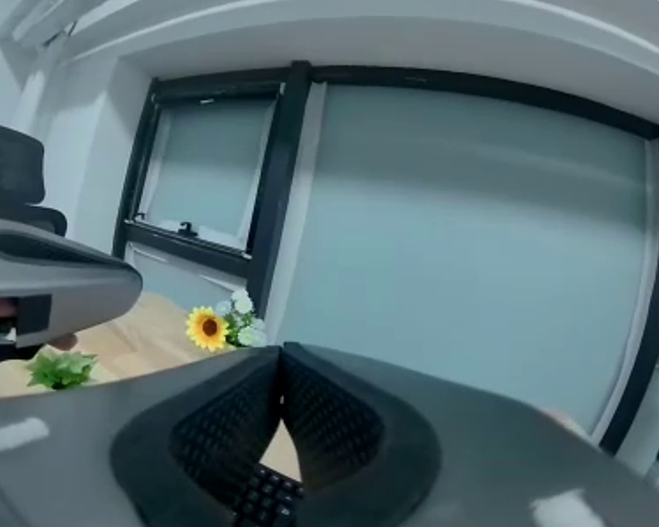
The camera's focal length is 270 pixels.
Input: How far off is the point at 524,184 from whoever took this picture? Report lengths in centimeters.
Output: 87cm.
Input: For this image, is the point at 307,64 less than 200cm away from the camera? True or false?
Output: True.
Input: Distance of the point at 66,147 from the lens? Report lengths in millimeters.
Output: 919mm.
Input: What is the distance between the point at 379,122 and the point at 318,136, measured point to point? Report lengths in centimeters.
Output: 25cm.
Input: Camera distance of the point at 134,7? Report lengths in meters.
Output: 0.68m.
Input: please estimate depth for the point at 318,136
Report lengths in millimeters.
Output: 999mm.
